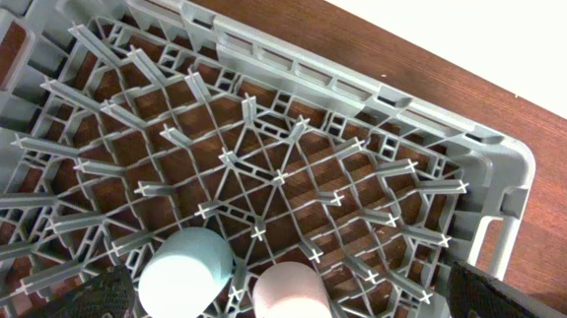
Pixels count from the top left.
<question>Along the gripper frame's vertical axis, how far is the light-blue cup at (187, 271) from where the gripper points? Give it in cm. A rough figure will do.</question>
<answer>Move the gripper 11 cm down.</answer>
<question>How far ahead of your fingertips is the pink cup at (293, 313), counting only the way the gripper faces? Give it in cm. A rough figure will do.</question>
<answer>11 cm along the approach axis.</answer>
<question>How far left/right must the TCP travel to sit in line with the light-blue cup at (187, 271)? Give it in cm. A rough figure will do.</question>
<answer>My estimate is 8 cm to the left.</answer>
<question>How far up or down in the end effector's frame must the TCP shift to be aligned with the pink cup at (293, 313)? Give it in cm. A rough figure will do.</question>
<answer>It's 14 cm down.</answer>
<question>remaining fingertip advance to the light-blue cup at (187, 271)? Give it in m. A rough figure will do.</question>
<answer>0.12 m along the approach axis.</answer>
